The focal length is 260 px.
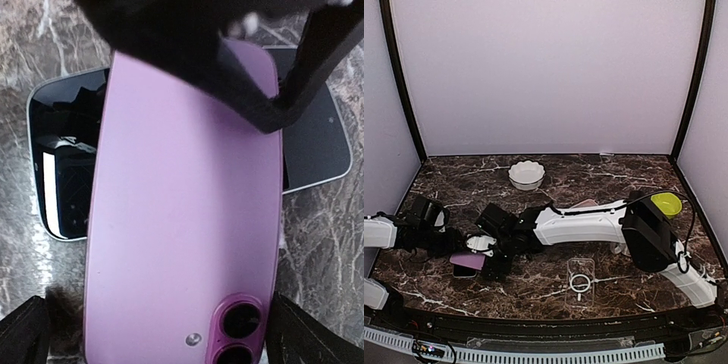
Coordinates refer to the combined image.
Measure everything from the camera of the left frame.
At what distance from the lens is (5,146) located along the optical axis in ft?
0.321

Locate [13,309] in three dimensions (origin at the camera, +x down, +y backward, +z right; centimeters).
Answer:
(5.7, -8.9, -7.4)

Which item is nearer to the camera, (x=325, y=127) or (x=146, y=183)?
(x=146, y=183)

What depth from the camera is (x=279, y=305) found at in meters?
0.088

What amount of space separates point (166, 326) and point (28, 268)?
6.3 centimetres

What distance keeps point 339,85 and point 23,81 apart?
175 millimetres

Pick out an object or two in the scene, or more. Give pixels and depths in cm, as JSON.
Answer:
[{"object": "purple phone", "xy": [183, 205], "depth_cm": 8.8}]

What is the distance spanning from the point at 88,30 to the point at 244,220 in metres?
0.116

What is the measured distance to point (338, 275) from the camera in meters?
0.115

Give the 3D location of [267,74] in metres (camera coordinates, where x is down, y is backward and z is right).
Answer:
(-0.046, -0.101, 0.037)

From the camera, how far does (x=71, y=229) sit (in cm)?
9.3

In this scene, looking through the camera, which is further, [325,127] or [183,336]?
[325,127]

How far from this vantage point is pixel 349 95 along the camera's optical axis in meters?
0.132

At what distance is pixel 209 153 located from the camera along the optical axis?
9.1 cm

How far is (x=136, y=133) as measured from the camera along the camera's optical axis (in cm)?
8.9

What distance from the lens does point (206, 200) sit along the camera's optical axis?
0.293 ft

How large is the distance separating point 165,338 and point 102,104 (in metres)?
0.094
